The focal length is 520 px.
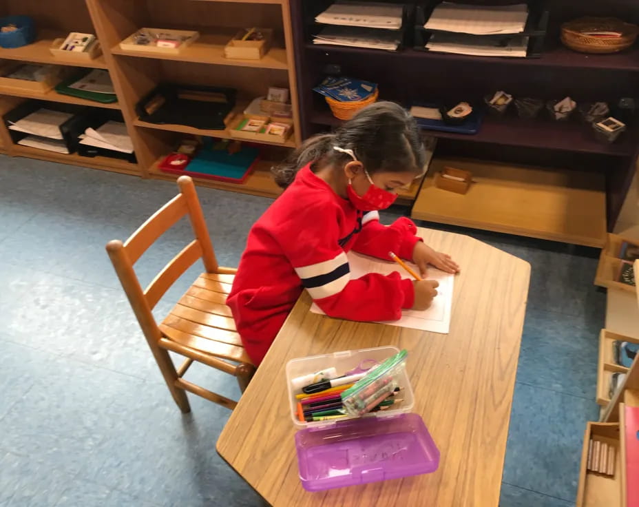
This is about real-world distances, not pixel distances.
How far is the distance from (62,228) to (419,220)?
1671mm

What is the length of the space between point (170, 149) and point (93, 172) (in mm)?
424

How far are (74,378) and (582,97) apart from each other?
226cm

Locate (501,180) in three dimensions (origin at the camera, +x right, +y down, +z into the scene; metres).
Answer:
(0.84, -0.33, 2.41)

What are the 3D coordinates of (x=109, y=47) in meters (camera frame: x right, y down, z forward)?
(-0.96, -0.94, 2.39)

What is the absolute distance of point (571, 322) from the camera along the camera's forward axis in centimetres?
192

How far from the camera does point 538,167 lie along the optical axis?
2461mm

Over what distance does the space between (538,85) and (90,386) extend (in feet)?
6.92

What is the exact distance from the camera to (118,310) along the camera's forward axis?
2084 millimetres

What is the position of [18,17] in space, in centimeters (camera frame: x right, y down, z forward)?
(-156, -122, 272)

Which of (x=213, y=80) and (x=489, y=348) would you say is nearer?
(x=489, y=348)

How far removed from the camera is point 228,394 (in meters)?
1.76

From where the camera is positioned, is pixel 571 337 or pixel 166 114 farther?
pixel 166 114

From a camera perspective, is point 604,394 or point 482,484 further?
point 604,394

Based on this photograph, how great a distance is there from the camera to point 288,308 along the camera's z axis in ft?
4.16

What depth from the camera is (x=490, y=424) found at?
3.00 feet

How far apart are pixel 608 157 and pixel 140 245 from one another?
207cm

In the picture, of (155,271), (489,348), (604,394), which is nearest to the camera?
(489,348)

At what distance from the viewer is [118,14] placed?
2400mm

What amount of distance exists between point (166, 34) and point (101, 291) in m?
1.21

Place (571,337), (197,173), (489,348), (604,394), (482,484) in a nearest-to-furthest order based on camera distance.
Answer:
1. (482,484)
2. (489,348)
3. (604,394)
4. (571,337)
5. (197,173)

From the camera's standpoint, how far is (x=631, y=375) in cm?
118

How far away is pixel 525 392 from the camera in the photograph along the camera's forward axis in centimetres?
171
